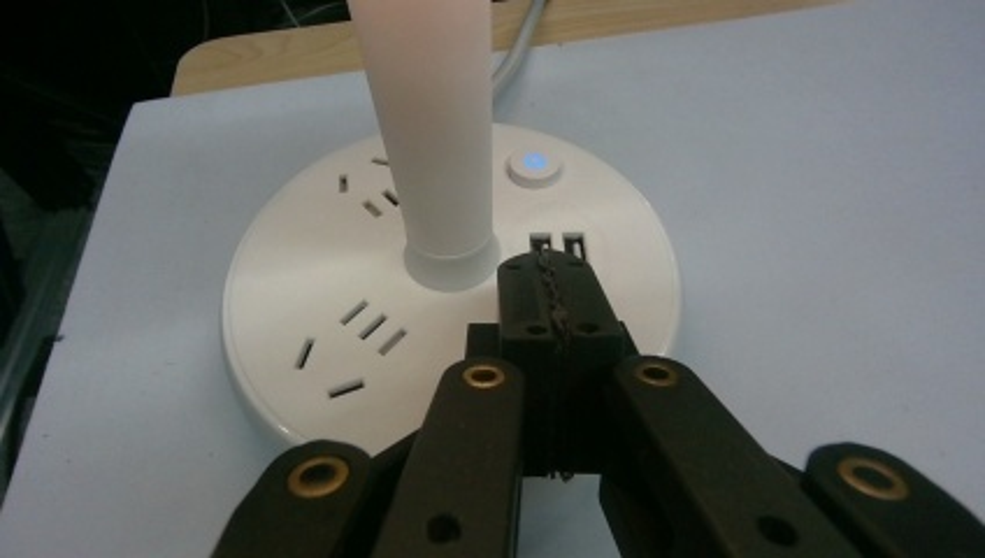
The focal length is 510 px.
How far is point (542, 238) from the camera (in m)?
0.13
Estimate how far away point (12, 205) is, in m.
1.19
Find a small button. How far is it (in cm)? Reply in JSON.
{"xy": [535, 163], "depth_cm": 14.8}
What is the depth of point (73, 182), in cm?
119.8
